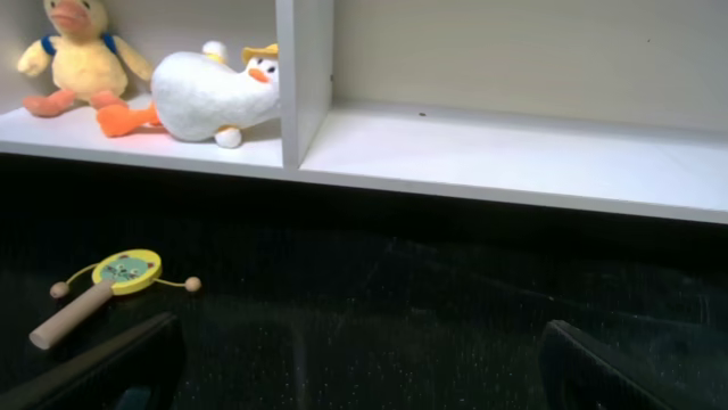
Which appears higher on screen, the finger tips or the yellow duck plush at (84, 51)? the yellow duck plush at (84, 51)
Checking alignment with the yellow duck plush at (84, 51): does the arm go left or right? left
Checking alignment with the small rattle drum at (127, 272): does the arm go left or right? left
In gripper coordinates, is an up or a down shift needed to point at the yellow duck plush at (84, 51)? up
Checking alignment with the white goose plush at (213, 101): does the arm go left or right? left
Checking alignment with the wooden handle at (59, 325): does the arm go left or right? left
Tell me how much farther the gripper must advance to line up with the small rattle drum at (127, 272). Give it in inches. 6.6 inches
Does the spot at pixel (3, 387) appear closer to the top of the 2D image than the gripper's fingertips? no
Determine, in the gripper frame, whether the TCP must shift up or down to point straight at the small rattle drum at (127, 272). down
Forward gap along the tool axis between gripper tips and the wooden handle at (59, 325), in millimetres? 109 millimetres
